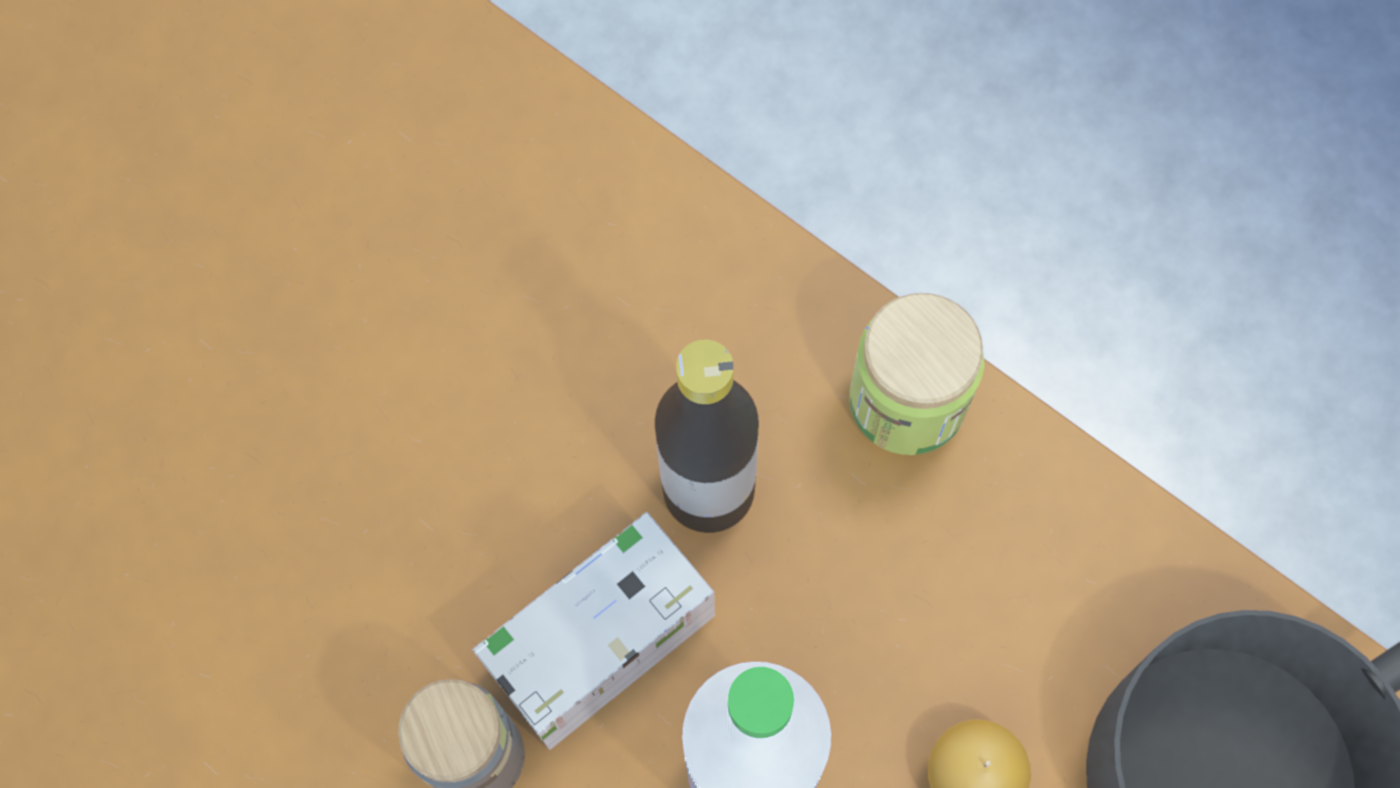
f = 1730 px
Depth reading at the spot at <1185, 723>?
Answer: Roughly 106.7 centimetres
Which one is more in the foreground, the spot at <630, 409> or the bottle located at <756, 730>?
Answer: The bottle located at <756, 730>
How far does the camera sit from the box located at <597, 630>?
Answer: Roughly 102.4 centimetres
How far into the scene is the spot at <1234, 661>, counting from the camera?
Answer: Roughly 107.9 centimetres
The jar located at <916, 373> — depth?
Answer: Roughly 103.9 centimetres
From the camera's point of view, how much farther is the spot at <914, 279> than the spot at <1310, 694>?
Answer: Roughly 103.9 centimetres
distance camera the spot at <550, 157>
Answer: Roughly 120.4 centimetres
